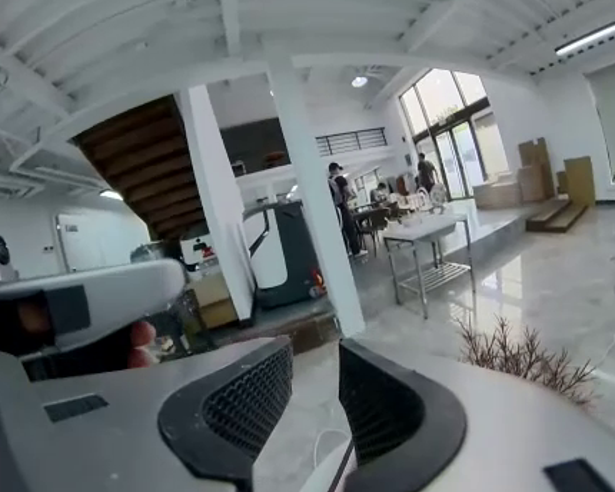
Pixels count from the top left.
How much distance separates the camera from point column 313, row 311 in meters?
Point column 313, row 311 has a depth from the camera of 1.93 metres.

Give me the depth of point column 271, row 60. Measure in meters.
Point column 271, row 60 has a depth from the camera of 1.51 metres.

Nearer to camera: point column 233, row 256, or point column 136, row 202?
From the camera's viewpoint, the closer of point column 233, row 256 and point column 136, row 202 is point column 233, row 256.

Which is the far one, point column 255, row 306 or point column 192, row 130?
Of the two, point column 255, row 306 and point column 192, row 130, the farther is point column 255, row 306.

